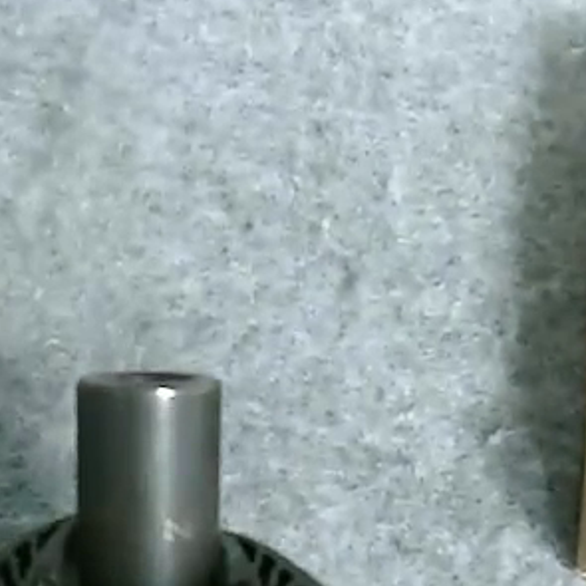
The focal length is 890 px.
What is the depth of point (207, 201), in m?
0.221
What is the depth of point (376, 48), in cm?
25.6
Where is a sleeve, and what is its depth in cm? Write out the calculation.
Location: (149, 479)
Endpoints: (76, 519), (219, 519)
Size in pixels = 219 - 76 = 143 px
Physical size ≈ 1.8 cm
Depth = focal length · physical size / size in pixels = 890 · 1.8 / 143 = 11.2 cm
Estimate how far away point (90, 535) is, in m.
0.105
